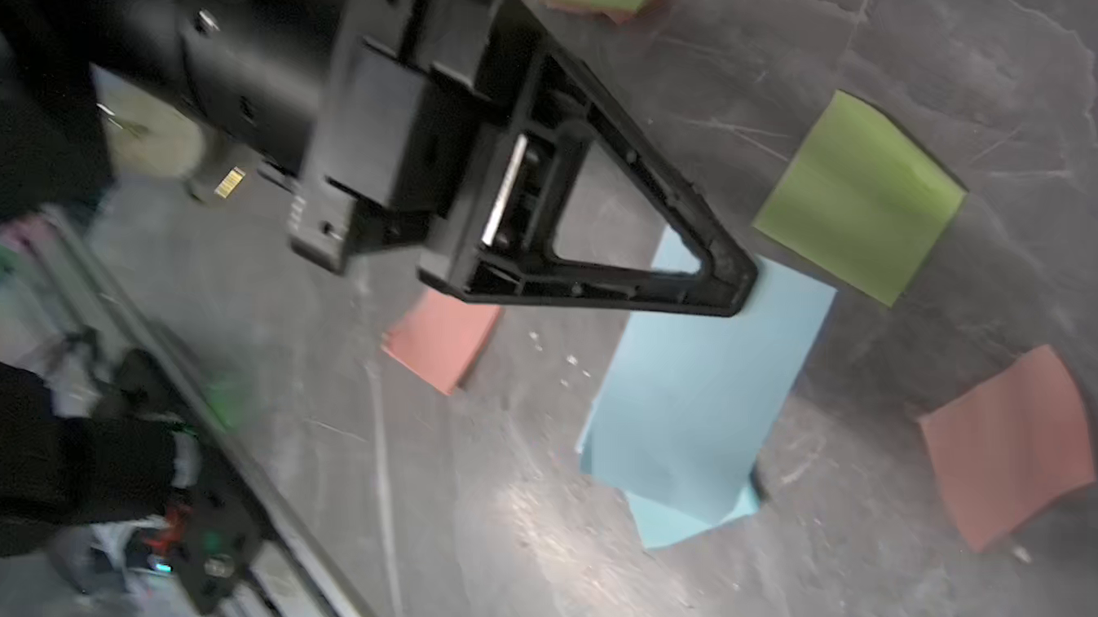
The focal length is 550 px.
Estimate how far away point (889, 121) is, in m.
0.259
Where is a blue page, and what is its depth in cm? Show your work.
Pixel: (698, 381)
Endpoints: (621, 339), (777, 413)
Size in pixels = sqrt((777 - 621)^2 + (413 - 339)^2) = 173 px
True size: about 4.9 cm
Depth = focal length * true size / size in pixels = 550 * 4.9 / 173 = 15.6 cm
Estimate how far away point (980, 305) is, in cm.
23.5
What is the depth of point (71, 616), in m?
0.415
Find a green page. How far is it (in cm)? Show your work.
Pixel: (861, 205)
Endpoints: (796, 155), (933, 244)
Size in pixels = sqrt((933 - 796)^2 + (244 - 155)^2) = 163 px
True size: about 7.3 cm
Depth = focal length * true size / size in pixels = 550 * 7.3 / 163 = 24.6 cm
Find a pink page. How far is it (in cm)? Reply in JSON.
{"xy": [1007, 439], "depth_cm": 22.4}
